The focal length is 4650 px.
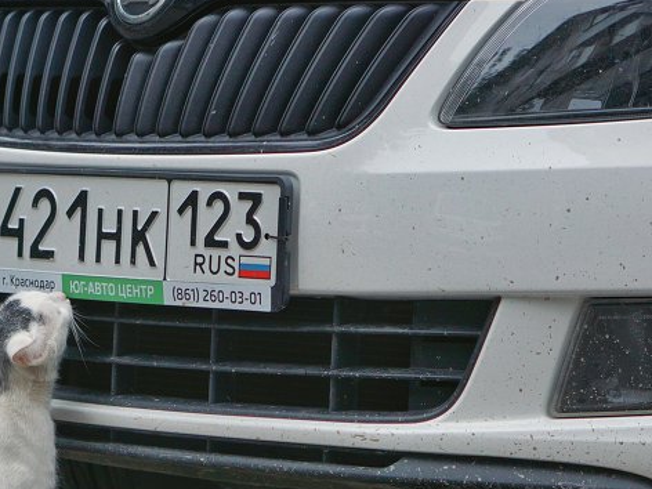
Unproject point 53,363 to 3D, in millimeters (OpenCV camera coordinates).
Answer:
(-421, 184, 7175)

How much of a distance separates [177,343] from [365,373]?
54 cm

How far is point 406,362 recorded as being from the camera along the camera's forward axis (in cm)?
669

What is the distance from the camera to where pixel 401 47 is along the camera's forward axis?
663 cm

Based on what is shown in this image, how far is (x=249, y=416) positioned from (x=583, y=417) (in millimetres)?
703

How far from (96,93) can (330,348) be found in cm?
81

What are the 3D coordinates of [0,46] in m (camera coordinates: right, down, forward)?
(-0.55, -0.34, 7.86)

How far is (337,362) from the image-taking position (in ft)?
22.2

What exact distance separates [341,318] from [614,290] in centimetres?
57

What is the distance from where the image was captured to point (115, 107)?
731 cm

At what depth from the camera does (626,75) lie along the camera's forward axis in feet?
20.7

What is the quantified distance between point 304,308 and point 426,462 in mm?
332

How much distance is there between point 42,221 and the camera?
7.35 meters

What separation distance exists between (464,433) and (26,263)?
1.13 meters

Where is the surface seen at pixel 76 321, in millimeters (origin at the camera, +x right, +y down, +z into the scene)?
(-394, 121, 7353)

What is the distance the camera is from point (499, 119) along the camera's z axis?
252 inches

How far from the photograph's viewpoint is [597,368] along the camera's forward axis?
6.39 metres

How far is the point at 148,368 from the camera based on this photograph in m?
7.26
